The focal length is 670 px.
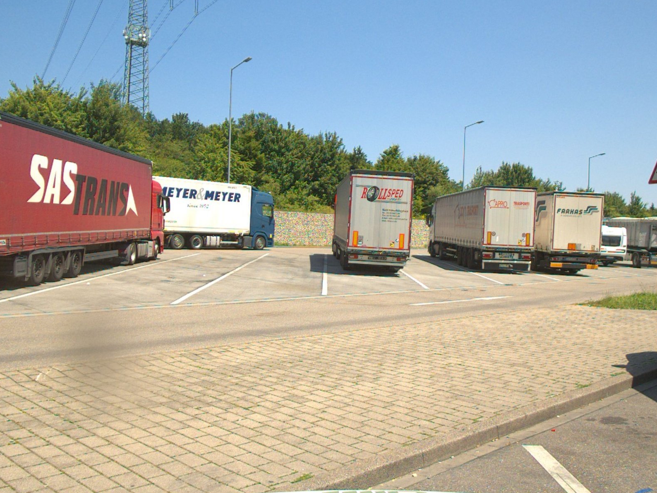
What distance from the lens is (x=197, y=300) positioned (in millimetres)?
16309

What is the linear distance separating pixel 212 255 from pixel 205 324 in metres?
24.6

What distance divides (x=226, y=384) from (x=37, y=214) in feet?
41.7

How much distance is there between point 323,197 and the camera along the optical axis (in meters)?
59.0

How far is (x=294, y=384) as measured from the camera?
21.4 ft

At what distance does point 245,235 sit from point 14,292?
92.1 feet

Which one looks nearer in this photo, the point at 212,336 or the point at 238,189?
the point at 212,336

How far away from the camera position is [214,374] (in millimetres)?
6810

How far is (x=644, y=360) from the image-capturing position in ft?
27.7

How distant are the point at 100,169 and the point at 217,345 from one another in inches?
595

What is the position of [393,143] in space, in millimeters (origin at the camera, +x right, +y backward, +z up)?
(6860, -70278, 10304)

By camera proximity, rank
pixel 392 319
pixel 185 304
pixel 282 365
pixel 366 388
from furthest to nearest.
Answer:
pixel 185 304 > pixel 392 319 > pixel 282 365 > pixel 366 388

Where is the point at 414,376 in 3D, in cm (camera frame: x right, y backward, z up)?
(92, -709, -131)

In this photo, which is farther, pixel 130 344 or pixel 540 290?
pixel 540 290

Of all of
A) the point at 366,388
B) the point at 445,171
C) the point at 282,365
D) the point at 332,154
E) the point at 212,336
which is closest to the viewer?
the point at 366,388

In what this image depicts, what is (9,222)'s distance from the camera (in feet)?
52.1

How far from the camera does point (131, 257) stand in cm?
2618

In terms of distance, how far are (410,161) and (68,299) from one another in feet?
200

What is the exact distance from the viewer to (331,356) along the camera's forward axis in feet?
26.3

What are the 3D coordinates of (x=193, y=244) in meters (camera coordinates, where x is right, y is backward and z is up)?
(-8.28, -41.19, 0.15)

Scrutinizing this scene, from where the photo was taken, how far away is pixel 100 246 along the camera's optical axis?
23.8 m

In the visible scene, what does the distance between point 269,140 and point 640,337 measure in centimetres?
4838

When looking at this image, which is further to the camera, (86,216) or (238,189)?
(238,189)
